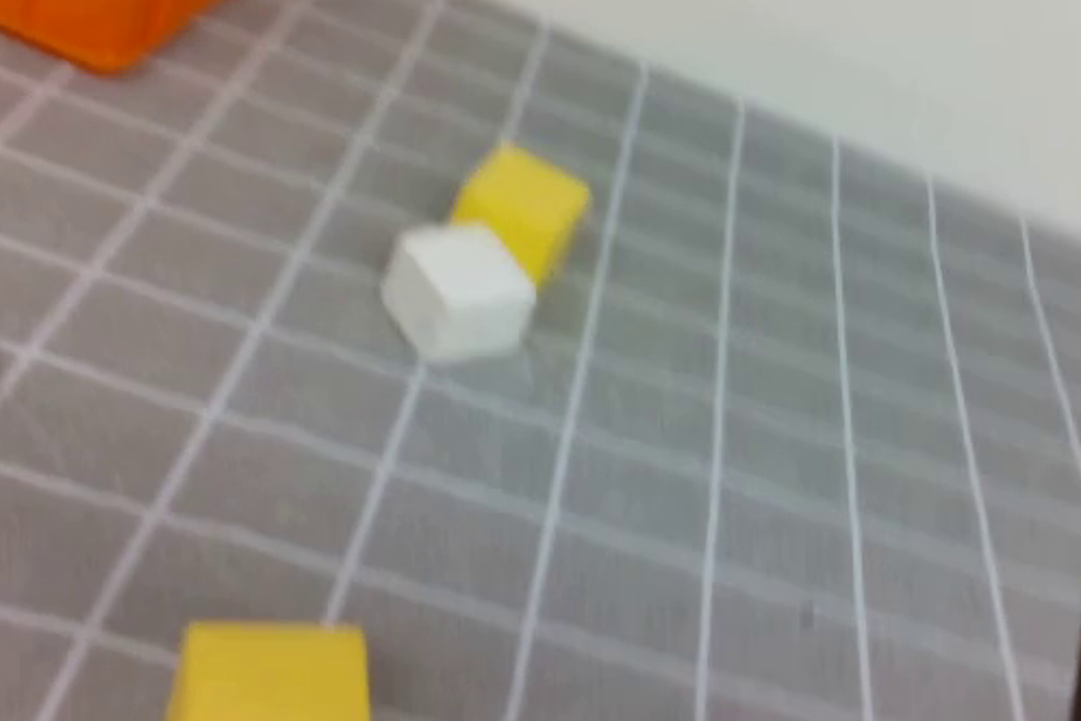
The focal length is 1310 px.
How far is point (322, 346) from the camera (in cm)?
39.9
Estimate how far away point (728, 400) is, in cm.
45.5
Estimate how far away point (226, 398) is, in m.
0.369
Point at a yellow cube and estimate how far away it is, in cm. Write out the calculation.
Pixel: (530, 200)
Opposite edges: (476, 172), (569, 240)
Size in the image = √((569 - 476)² + (240 - 172)²) = 115 px
Actual size ≈ 3.8 cm
Distance from the camera = focal length · actual size / size in the image = 1310 · 3.8 / 115 = 43.3 cm
